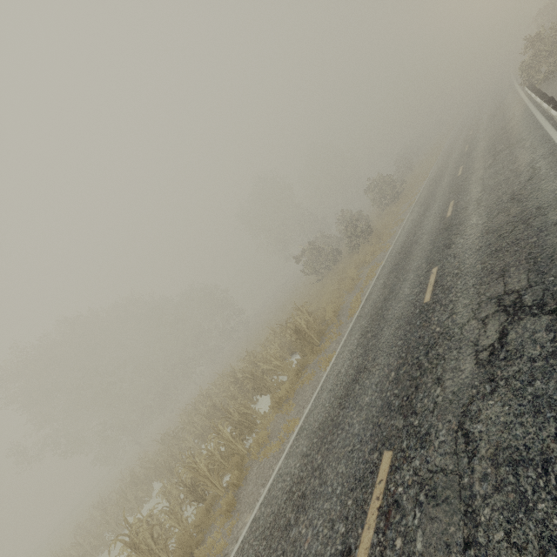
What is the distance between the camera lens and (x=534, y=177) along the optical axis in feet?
26.5

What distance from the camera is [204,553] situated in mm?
6789

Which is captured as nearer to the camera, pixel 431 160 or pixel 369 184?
pixel 369 184

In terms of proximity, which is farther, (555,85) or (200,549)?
(555,85)

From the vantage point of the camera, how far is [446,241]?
9.38m

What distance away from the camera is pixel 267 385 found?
42.4 feet

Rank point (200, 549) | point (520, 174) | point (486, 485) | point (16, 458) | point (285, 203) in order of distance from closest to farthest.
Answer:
point (486, 485) → point (200, 549) → point (520, 174) → point (16, 458) → point (285, 203)

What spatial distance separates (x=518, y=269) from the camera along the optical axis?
217 inches

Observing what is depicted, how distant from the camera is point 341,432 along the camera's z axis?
5.83 m

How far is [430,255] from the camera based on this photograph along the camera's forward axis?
9516mm

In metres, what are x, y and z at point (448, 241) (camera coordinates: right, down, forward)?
(5.62, -1.22, 9.20)

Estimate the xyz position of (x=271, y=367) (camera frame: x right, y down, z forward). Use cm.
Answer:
(-35, 417, 1302)

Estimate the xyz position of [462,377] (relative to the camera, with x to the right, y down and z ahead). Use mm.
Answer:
(2969, 1593, 4492)

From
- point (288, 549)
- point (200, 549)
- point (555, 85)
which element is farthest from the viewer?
point (555, 85)

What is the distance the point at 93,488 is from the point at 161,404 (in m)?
21.4

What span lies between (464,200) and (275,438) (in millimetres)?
11375

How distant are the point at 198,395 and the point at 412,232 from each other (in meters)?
16.3

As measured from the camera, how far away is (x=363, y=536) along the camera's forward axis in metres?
3.72

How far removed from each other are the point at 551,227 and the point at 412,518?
6118mm
